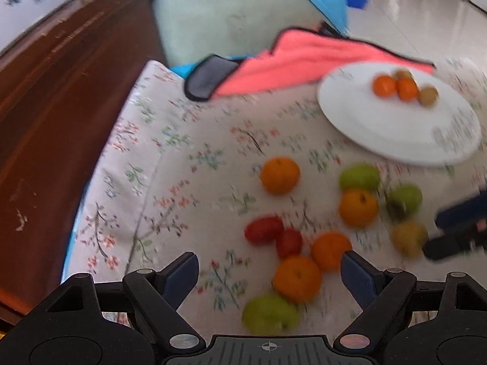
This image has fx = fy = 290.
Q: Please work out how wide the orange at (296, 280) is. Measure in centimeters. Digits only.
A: 3.2
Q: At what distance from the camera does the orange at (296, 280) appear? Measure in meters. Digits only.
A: 0.183
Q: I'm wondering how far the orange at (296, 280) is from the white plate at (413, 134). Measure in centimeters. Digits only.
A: 21.3
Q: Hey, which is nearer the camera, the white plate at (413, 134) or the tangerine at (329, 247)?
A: tangerine
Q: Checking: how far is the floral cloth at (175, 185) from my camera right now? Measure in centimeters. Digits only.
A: 27.1
